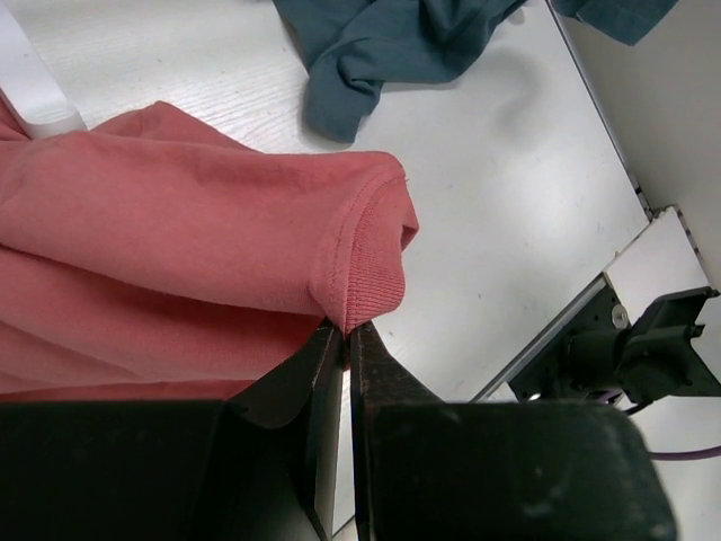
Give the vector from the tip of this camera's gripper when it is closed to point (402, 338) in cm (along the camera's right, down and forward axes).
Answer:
(4.0, 3.8, 23.5)

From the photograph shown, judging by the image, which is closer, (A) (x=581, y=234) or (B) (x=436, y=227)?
(B) (x=436, y=227)

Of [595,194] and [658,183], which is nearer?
[595,194]

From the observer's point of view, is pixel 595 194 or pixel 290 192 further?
pixel 595 194

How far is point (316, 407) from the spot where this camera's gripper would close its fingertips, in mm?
73

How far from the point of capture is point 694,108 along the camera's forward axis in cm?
53.7

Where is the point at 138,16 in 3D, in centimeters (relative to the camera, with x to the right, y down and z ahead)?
(-16.5, -19.0, 31.8)

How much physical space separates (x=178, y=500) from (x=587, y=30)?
71.0 cm

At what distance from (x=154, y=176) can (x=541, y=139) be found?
447 millimetres

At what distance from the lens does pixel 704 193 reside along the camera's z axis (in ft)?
1.885

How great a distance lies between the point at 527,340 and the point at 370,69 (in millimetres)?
305

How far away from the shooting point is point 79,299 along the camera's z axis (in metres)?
0.200

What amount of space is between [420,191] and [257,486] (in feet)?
1.268

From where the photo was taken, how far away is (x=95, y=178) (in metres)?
0.191

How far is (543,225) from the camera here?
1.604ft

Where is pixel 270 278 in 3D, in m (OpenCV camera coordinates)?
(-0.031, 0.001, 0.145)

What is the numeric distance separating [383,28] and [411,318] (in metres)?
0.261

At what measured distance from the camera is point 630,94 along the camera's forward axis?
1.896ft

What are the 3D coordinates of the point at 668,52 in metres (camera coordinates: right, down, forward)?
(0.370, -0.272, 0.529)

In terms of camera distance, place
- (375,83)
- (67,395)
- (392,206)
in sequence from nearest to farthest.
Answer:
(392,206), (67,395), (375,83)

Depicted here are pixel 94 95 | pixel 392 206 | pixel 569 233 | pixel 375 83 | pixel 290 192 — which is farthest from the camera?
pixel 569 233

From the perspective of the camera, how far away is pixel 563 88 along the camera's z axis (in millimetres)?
541

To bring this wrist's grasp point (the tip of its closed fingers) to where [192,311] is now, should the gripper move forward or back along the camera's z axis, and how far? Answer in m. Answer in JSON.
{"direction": "forward", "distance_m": 0.043}

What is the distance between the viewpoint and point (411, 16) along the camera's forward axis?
414 millimetres

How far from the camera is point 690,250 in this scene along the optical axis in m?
0.611

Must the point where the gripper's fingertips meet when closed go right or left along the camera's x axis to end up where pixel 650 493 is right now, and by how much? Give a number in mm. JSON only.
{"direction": "right", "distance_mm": 25}

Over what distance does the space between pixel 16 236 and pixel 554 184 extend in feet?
1.633
